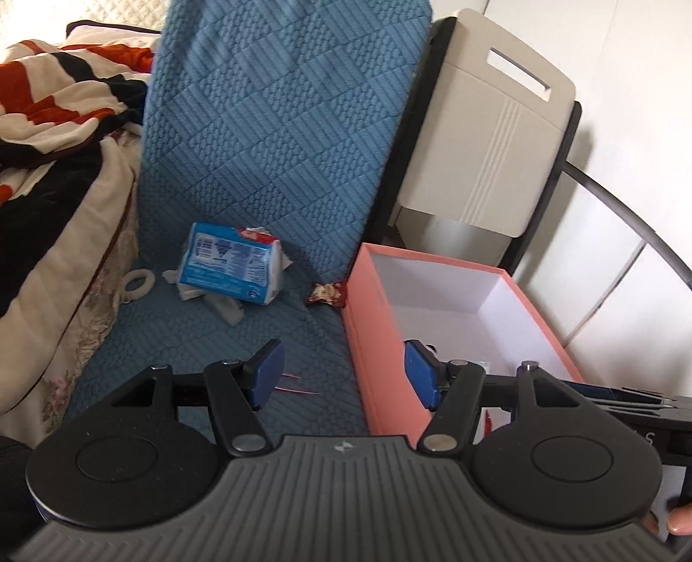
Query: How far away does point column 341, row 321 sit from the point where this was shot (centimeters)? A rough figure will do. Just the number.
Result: 52
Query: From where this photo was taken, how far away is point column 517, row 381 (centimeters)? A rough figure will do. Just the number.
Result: 8
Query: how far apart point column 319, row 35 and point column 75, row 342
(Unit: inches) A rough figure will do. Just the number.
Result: 20
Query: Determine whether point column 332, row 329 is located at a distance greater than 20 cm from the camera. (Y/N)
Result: Y
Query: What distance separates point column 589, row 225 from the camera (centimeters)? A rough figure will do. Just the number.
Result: 54
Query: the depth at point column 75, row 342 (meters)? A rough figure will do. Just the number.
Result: 0.28
